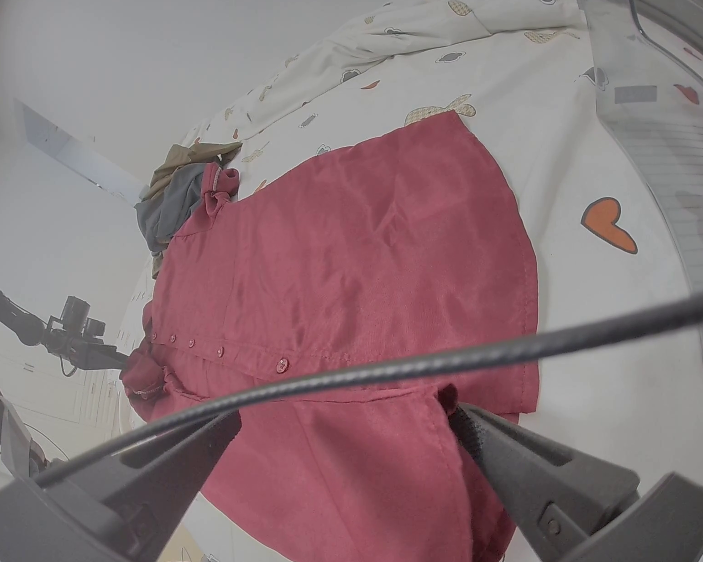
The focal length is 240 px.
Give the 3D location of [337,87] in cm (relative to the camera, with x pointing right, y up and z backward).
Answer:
(-2.9, 42.9, -44.1)

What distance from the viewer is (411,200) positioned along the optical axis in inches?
6.77

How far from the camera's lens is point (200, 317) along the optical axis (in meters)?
0.30

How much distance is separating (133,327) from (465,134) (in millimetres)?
977

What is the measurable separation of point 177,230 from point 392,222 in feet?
2.16

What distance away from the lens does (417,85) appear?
0.878 ft

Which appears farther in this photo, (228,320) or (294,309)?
(228,320)

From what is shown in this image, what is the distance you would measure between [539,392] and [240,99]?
1204 millimetres

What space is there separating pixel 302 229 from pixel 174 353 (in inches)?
11.58

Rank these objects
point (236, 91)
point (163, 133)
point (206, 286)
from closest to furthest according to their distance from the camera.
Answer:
point (206, 286), point (236, 91), point (163, 133)

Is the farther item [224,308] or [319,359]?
[224,308]

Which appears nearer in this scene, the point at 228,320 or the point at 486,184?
the point at 486,184

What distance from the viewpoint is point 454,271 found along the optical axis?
0.419ft

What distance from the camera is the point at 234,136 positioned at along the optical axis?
0.79 metres

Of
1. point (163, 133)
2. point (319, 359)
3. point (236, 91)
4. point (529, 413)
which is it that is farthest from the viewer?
point (163, 133)

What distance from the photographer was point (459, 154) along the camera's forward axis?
164mm

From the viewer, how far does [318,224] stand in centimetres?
22.2

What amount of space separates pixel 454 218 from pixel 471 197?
0.065 ft

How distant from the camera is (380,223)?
0.18 metres

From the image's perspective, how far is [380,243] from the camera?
173mm

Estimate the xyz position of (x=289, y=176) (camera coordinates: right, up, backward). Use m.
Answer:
(-0.079, 0.136, -0.287)

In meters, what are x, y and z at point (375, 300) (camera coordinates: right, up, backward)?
(0.016, -0.013, -0.155)

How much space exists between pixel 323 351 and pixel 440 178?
5.98 inches
